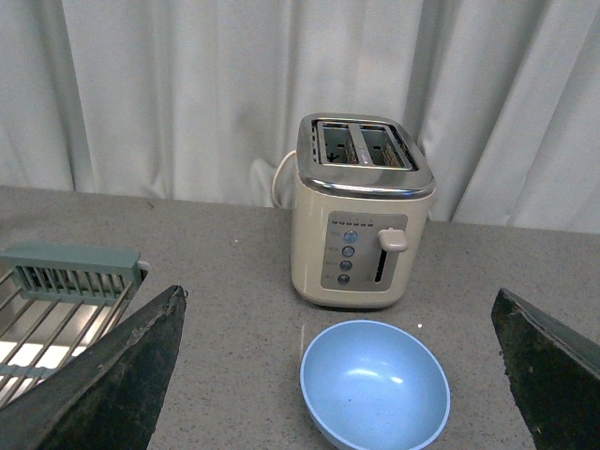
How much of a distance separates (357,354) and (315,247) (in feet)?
0.404

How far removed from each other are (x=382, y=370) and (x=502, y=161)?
0.403 m

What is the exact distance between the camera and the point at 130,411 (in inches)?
2.91

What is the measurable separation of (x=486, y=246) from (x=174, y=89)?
1.843 feet

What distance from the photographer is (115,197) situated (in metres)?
0.687

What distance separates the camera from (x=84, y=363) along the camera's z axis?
6.8 cm

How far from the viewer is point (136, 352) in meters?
0.074

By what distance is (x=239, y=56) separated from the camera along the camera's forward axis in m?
0.543

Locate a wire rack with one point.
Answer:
(57, 308)

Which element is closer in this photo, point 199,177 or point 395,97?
point 395,97

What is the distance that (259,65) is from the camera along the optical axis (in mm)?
554

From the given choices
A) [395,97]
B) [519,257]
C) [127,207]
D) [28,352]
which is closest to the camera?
[28,352]

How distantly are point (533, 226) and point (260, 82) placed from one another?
1.777 ft

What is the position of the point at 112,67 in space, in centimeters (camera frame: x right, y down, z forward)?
(-28.1, -24.5, 55.6)

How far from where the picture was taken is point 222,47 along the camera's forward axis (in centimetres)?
53.4

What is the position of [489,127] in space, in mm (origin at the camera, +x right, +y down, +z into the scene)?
(301, -162, 589)

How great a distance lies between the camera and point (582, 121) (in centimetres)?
56.3

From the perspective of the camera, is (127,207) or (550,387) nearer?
(550,387)
